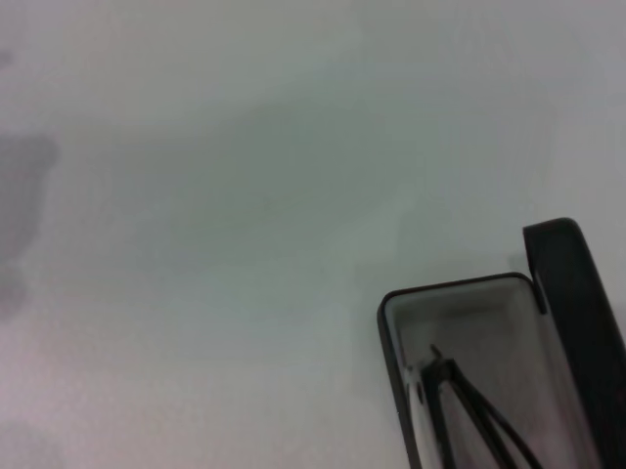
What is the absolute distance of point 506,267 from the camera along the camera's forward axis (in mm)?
279

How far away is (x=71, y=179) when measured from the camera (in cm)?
27.7

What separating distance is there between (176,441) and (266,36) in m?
0.208

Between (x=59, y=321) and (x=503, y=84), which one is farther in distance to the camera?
(x=503, y=84)

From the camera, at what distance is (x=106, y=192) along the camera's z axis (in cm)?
27.6

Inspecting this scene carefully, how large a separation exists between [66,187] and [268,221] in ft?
0.308

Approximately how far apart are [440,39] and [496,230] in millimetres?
115

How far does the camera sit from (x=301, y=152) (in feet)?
0.968

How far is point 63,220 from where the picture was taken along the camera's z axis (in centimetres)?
26.9

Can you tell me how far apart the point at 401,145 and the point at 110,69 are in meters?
0.153

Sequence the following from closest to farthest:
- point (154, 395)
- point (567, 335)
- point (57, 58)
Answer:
point (567, 335), point (154, 395), point (57, 58)

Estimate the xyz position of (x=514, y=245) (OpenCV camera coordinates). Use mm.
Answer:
(92, 4, 283)

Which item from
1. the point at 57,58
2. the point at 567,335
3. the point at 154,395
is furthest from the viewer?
the point at 57,58

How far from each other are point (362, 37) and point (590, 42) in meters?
0.129

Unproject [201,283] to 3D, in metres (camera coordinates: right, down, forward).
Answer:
(-0.053, 0.021, 0.263)

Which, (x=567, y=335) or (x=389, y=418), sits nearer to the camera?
(x=567, y=335)

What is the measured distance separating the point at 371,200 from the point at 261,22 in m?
0.119

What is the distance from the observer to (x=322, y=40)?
12.70 inches

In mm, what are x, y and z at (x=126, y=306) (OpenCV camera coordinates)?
(-83, 30, 257)

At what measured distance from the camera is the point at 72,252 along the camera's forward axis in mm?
263

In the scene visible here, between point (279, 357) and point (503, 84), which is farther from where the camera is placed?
point (503, 84)

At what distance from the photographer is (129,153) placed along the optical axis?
285 millimetres

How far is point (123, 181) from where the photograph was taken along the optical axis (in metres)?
0.279
